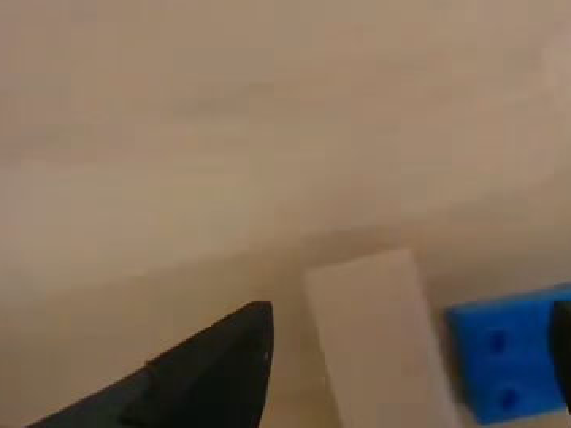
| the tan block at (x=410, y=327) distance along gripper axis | 2.5 centimeters |
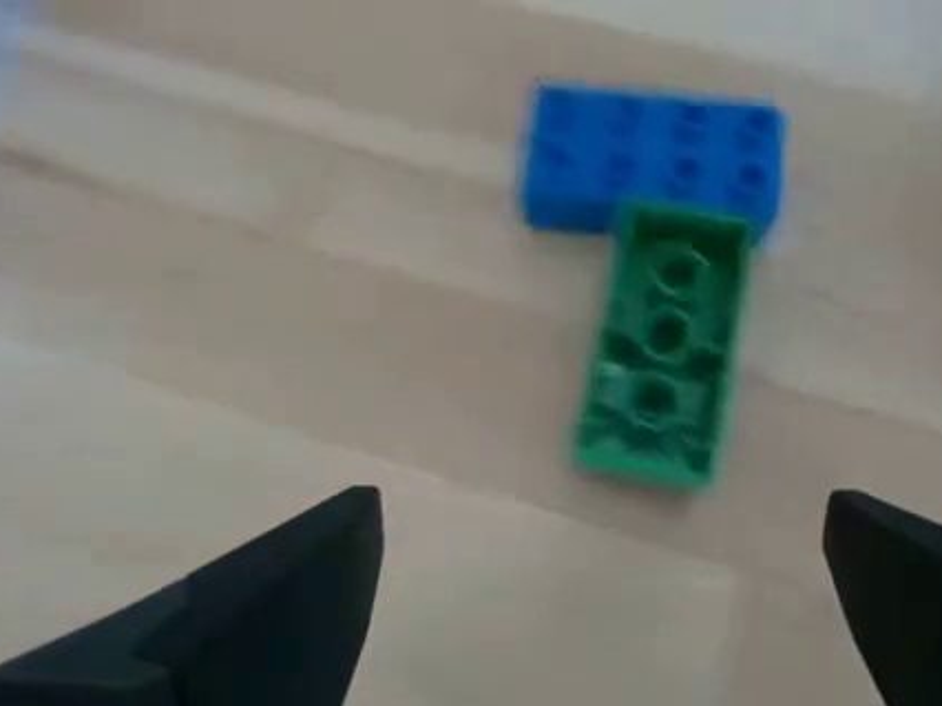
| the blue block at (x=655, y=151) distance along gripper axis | 9.1 centimeters |
